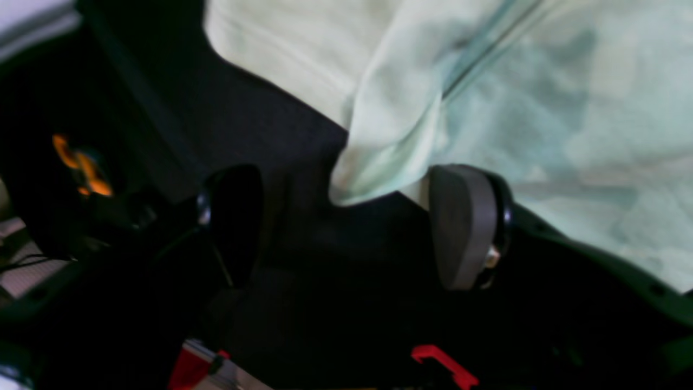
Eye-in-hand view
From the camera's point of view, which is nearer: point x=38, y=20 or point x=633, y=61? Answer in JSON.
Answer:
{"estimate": "point x=633, y=61"}
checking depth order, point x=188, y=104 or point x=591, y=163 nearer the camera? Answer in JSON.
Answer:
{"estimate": "point x=591, y=163"}
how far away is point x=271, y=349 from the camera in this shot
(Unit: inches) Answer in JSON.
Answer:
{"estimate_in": 21.3}
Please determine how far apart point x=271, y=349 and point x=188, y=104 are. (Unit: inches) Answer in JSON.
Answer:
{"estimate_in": 19.2}
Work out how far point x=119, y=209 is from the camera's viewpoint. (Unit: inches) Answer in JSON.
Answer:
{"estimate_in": 14.1}
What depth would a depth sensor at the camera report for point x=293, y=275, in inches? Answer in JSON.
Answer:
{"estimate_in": 11.8}
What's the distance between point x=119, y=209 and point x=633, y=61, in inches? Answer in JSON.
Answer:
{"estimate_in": 18.1}
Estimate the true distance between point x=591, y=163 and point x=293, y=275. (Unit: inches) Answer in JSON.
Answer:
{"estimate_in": 10.2}
